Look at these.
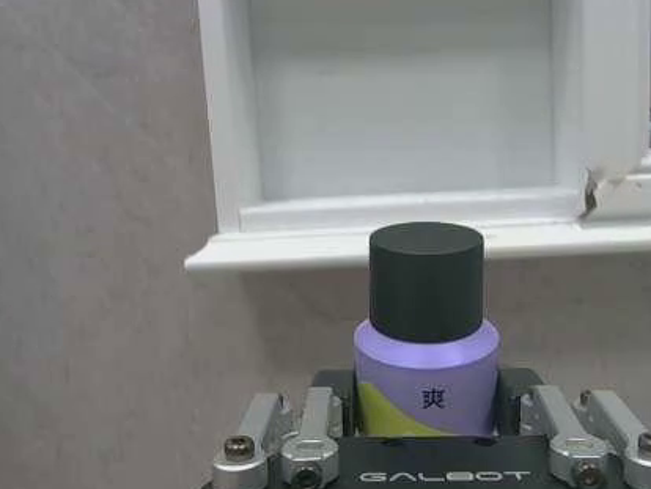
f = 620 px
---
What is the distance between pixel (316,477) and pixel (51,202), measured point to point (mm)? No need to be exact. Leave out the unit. 550
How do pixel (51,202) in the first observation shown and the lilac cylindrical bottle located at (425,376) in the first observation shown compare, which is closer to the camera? lilac cylindrical bottle located at (425,376) in the first observation shown
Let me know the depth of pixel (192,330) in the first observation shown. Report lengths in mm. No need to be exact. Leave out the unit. 608
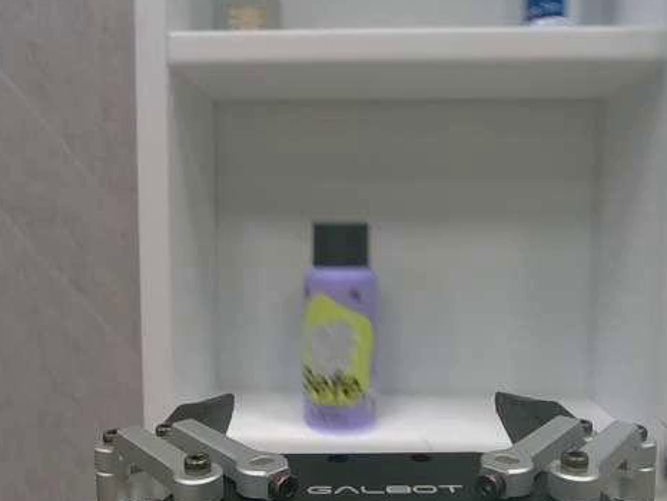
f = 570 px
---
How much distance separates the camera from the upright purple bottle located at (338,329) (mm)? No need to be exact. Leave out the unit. 321
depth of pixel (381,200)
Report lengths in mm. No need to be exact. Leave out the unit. 398
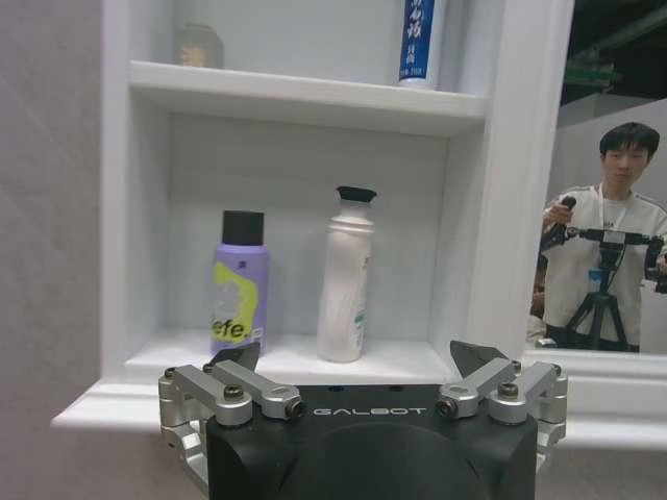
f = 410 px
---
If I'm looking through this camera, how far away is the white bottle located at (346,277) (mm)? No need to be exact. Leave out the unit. 339
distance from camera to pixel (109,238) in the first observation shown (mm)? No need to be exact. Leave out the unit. 605
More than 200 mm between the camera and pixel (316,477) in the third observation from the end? Nope
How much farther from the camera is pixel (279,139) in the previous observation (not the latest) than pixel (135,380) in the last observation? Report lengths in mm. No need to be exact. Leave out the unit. 84
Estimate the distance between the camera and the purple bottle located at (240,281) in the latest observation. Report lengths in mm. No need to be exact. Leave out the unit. 327
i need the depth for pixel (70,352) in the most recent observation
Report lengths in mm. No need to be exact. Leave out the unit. 411
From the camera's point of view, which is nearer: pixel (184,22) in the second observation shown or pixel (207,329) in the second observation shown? pixel (184,22) in the second observation shown
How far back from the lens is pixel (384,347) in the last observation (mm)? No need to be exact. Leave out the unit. 399
